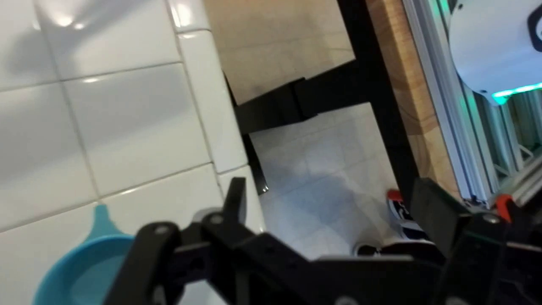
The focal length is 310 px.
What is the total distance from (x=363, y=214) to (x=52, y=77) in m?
1.61

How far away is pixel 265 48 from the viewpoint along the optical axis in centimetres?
138.0

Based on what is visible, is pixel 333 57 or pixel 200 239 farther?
pixel 333 57

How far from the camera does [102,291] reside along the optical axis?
11.06 inches

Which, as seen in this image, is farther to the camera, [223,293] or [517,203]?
[517,203]

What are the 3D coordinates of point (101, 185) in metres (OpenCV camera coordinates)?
(-0.157, 0.030, 0.287)

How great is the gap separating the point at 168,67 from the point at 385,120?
350 mm

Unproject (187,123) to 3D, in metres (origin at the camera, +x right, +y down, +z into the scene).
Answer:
(-0.089, -0.031, 0.326)

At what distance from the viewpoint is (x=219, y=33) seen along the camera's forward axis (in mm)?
1285

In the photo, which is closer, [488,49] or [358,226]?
[488,49]

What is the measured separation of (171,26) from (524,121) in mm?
600

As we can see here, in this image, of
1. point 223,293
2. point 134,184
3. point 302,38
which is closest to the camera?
point 223,293

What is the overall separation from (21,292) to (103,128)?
0.495ft

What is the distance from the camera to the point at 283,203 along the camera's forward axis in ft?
4.73

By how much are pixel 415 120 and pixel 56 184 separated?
1.453 feet

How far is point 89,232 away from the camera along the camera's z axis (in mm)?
281

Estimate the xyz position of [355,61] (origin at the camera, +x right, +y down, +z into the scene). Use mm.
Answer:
(144, -158, 538)

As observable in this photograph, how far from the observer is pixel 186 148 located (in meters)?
0.32

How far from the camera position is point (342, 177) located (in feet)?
5.31

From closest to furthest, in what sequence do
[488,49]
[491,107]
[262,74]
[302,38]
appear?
[488,49]
[491,107]
[262,74]
[302,38]

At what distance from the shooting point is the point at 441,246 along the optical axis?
0.437 ft

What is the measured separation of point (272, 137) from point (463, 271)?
4.433ft
